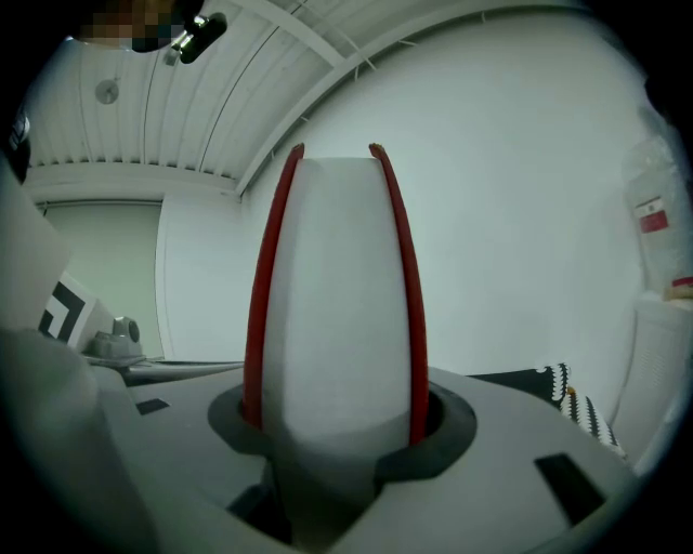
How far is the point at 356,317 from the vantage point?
6.6 cm

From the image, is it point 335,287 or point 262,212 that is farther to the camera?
point 262,212

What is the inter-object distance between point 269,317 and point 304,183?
0.074 metres

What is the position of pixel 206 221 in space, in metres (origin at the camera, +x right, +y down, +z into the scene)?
(-1.507, -0.595, 1.389)

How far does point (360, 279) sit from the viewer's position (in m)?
0.070

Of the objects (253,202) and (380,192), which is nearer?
(380,192)

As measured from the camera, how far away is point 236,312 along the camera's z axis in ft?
4.674

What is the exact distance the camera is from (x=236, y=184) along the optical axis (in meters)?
1.678

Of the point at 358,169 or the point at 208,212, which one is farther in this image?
the point at 208,212

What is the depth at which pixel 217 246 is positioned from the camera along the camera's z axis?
4.736ft

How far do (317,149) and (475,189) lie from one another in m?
1.071

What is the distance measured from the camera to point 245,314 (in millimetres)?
1484

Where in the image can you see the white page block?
[337, 304]

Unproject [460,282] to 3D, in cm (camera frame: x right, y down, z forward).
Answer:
(43.9, 2.4, 55.7)

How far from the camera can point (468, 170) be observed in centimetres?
50.6

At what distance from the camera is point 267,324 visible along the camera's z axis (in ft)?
0.197

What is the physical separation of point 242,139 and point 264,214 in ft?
2.781

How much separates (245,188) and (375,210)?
236.6 cm
